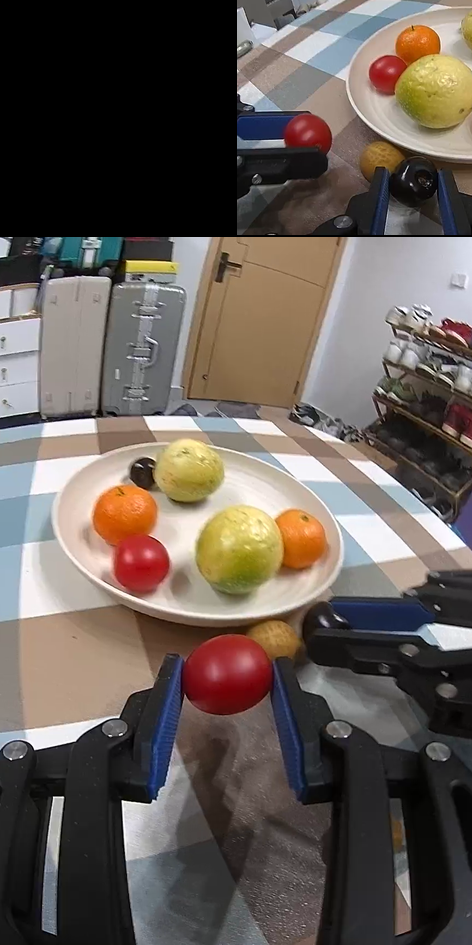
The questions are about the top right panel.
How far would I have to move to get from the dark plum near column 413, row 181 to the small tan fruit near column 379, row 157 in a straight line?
2.8 cm
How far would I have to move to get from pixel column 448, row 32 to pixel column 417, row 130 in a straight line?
13.9 cm
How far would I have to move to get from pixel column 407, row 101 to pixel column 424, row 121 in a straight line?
1.6 cm
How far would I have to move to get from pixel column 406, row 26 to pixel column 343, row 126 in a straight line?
13.1 cm
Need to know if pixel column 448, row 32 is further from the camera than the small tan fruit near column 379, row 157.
Yes
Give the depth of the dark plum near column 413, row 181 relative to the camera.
11.5 cm
